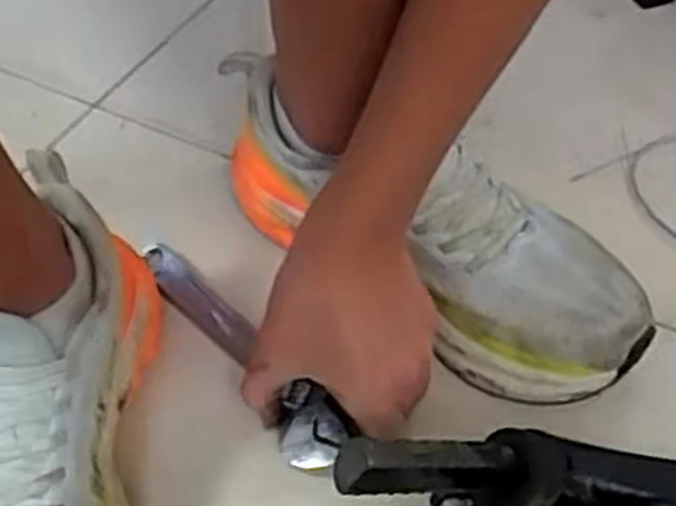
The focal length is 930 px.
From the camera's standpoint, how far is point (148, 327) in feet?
1.738

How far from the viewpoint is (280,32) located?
465mm

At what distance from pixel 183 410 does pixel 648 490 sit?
0.818 ft

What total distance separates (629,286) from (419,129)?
0.503ft

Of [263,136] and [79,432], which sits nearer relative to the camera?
[79,432]

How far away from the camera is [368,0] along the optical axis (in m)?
0.403

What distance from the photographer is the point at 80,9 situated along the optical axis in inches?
38.16

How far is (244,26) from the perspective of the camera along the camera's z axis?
41.26 inches

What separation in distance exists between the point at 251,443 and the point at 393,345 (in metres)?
0.110

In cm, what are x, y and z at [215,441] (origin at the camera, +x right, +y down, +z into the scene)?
(-6.7, 10.3, 50.5)

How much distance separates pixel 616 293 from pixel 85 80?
0.663 meters

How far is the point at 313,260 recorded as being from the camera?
17.08 inches

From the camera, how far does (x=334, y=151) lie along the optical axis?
47.3 cm

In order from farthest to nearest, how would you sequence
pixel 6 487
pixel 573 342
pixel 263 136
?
pixel 263 136, pixel 573 342, pixel 6 487

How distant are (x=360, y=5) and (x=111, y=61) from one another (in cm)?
61.8

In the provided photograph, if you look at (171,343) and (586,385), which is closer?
(586,385)

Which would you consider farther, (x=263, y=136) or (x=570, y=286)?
(x=263, y=136)

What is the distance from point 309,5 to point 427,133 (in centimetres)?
8.1

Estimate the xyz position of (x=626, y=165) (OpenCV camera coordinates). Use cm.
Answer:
(18.7, -5.7, 60.3)

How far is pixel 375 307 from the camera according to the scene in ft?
1.421

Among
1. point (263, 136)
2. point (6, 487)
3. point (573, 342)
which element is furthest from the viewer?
point (263, 136)

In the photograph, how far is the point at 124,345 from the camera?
1.615ft

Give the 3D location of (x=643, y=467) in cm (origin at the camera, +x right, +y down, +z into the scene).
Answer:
(13.9, 9.7, 41.8)
